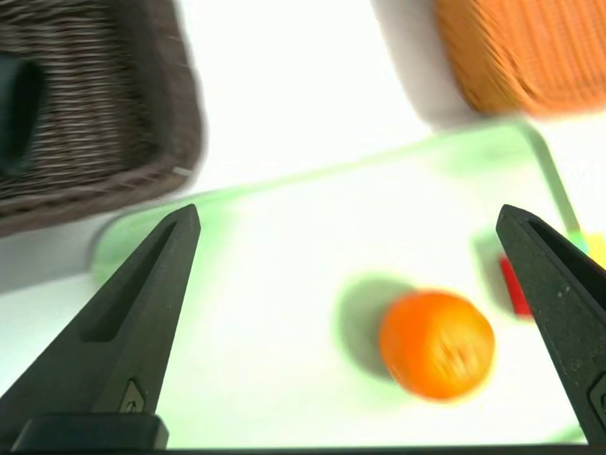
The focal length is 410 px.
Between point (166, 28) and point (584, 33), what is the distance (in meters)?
0.419

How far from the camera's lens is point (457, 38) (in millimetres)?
334

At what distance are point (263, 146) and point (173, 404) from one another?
0.196 metres

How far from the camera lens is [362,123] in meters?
0.343

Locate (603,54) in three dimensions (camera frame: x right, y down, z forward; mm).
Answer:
(308, -177, 402)

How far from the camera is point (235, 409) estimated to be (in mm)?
276

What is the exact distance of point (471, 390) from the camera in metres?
0.244

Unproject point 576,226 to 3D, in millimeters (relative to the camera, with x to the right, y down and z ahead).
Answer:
(245, -1, 352)

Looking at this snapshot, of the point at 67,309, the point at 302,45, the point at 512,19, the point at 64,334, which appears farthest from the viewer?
the point at 512,19

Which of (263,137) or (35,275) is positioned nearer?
(35,275)

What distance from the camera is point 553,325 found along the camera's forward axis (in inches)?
3.66

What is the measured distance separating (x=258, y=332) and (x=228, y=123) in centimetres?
16.2

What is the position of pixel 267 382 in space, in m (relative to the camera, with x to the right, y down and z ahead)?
(-0.024, 0.108, 0.284)

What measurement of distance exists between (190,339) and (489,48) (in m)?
0.287

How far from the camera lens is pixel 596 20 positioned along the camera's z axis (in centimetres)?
41.1

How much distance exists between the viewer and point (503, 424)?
12.07 inches

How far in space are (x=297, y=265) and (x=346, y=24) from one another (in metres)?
0.222

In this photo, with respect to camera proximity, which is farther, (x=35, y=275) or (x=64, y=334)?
(x=35, y=275)

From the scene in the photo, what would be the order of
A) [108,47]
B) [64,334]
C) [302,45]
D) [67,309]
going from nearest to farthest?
[64,334]
[67,309]
[108,47]
[302,45]

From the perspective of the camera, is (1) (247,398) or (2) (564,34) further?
(2) (564,34)

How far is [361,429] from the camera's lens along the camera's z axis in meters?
0.288

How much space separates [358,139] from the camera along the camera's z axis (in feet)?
1.111

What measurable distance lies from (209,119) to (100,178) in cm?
9.2
